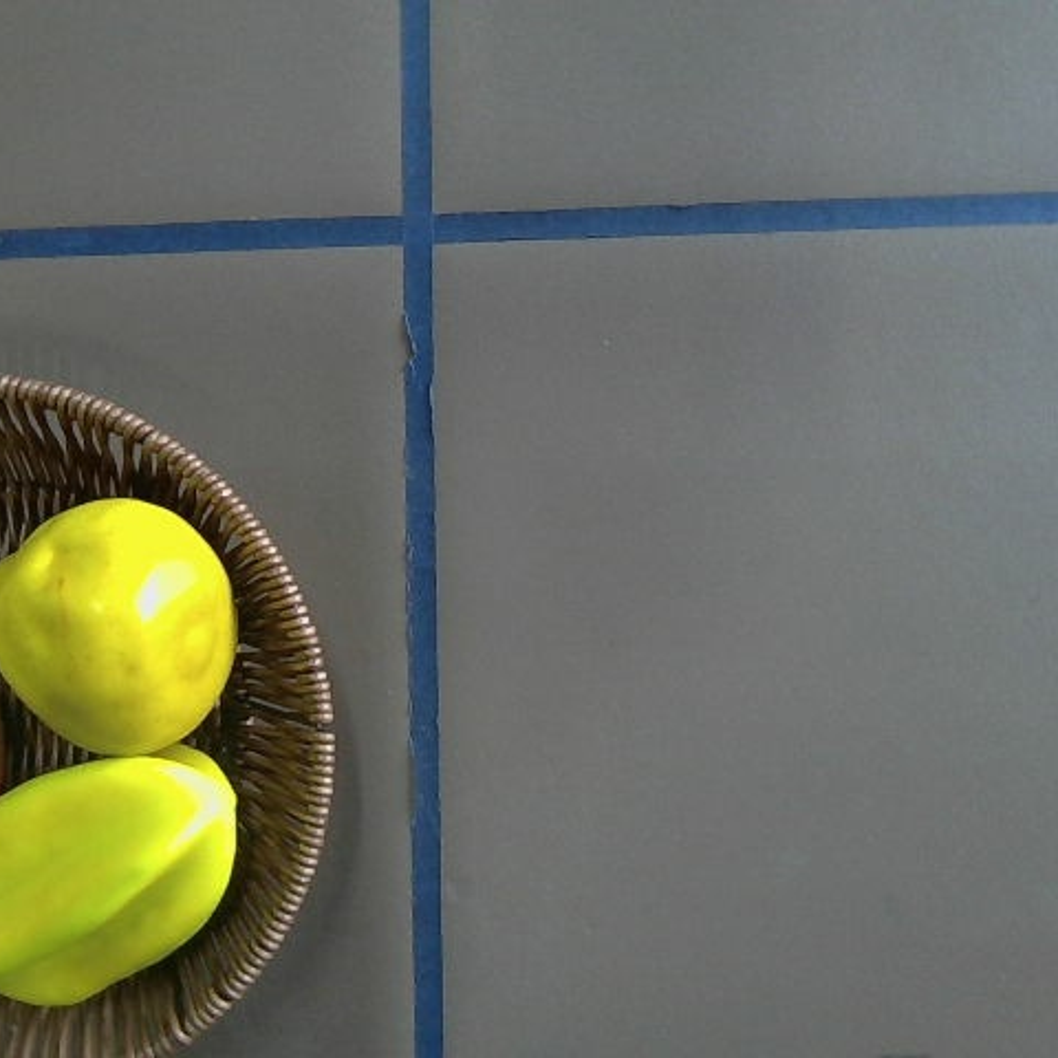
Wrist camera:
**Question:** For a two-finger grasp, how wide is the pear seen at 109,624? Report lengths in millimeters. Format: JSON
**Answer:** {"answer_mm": 67}

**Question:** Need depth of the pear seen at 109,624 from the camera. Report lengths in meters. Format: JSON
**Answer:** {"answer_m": 0.276}

